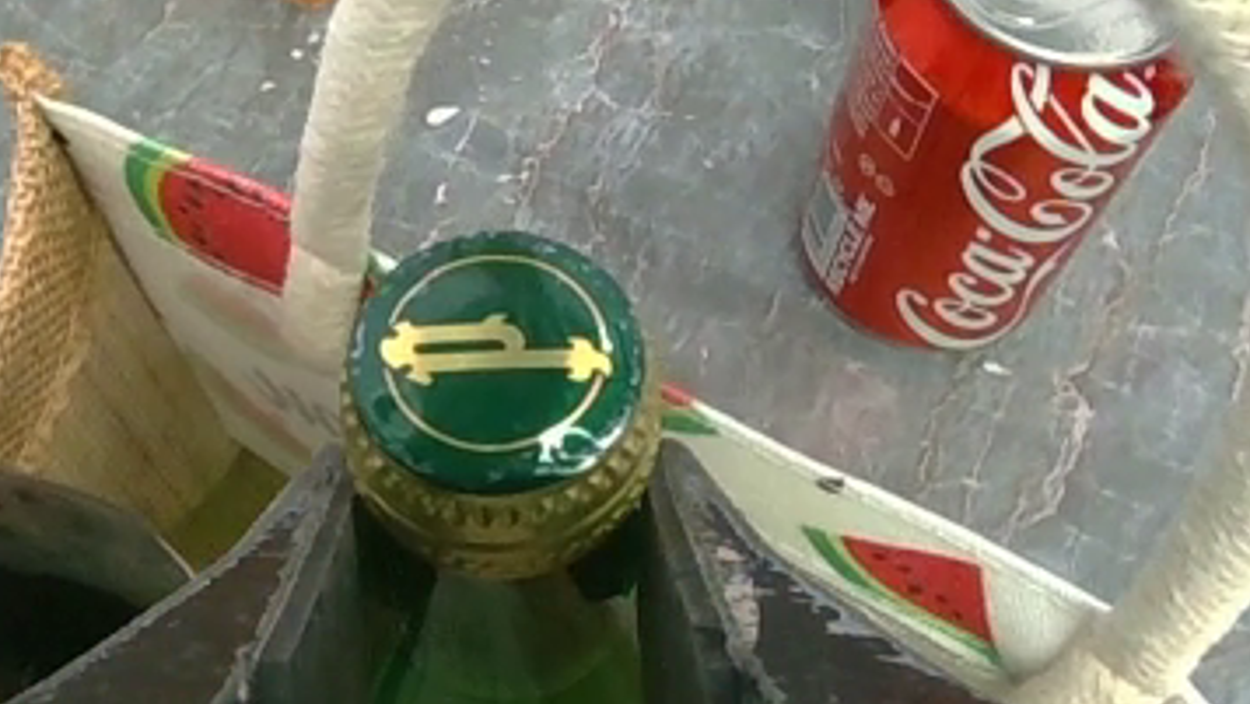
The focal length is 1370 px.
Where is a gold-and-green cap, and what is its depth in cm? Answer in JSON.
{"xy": [502, 411], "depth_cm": 10.8}
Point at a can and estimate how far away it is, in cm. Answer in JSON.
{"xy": [1010, 85], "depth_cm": 25.4}
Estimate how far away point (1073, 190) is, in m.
0.273
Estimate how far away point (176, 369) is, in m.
0.255
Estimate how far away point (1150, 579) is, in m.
0.150
